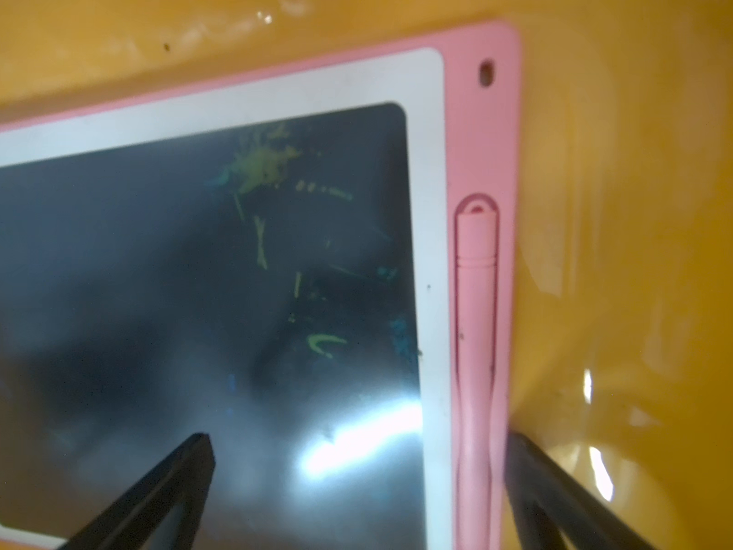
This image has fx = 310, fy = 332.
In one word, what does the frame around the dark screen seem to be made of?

Plastic

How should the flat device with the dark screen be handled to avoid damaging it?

Grip the frame, don't press the screen

What's the distance to the pink stylus located at (476, 333) from the camera position, in centimetres? Digits only.

7.5

What is the distance between the camera and pixel (72, 368), in centimetres? Digits only.

11.0

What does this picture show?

A pink drawing tablet with a dark, marked screen and a pink stylus in its side slot lies on a glossy orange-yellow surface, with dark gripper fingers at the bottom edge.

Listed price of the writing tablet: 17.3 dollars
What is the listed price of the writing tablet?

17.3 dollars

